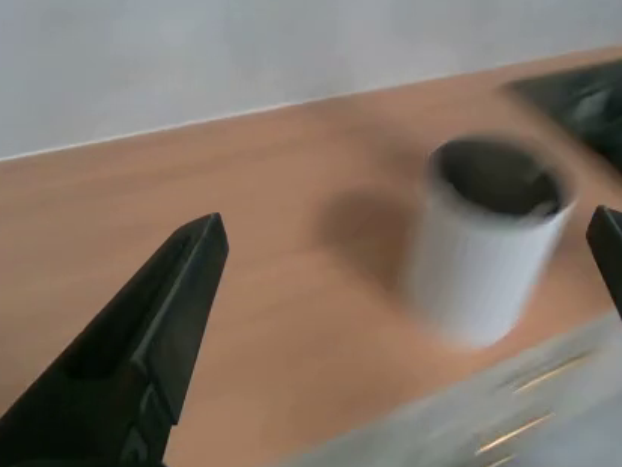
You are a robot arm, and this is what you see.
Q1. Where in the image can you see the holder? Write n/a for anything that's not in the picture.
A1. (485, 235)

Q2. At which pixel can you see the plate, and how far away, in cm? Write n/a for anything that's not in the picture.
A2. n/a

